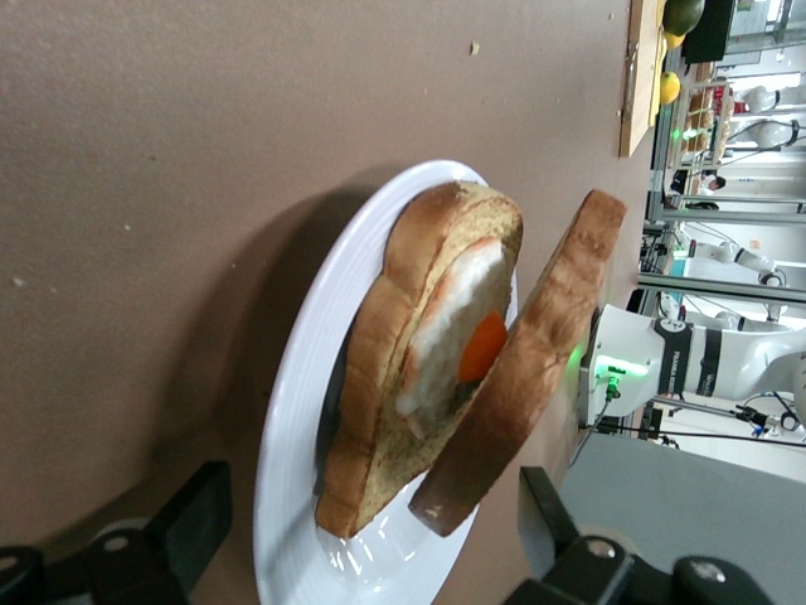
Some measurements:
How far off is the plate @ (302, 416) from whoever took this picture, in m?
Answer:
0.144 metres.
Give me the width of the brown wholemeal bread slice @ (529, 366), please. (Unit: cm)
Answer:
1.9 centimetres.
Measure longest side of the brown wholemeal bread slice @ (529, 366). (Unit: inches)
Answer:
6.1 inches.
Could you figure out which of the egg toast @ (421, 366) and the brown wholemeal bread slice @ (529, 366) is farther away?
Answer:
The egg toast.
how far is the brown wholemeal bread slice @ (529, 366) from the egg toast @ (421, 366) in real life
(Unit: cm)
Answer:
4.5 centimetres.
